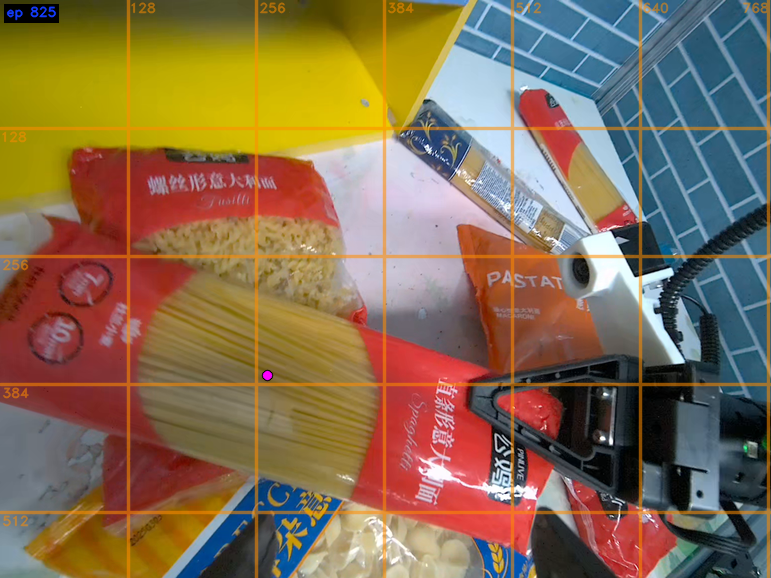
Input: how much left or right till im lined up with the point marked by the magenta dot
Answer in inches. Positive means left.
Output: +2.5
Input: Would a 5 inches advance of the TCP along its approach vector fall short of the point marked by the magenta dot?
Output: nope
